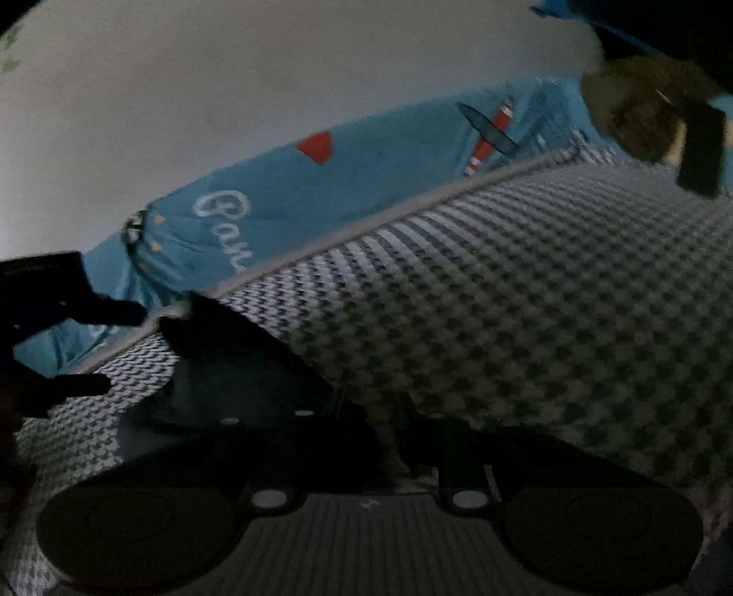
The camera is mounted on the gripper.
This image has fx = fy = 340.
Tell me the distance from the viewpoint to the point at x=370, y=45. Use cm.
46.7 centimeters from the camera.
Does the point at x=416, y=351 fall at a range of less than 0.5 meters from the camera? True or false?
true
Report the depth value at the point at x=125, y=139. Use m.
Somewhere near 0.422 meters.
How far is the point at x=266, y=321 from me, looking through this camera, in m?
Approximately 0.358 meters.
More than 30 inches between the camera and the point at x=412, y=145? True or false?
false
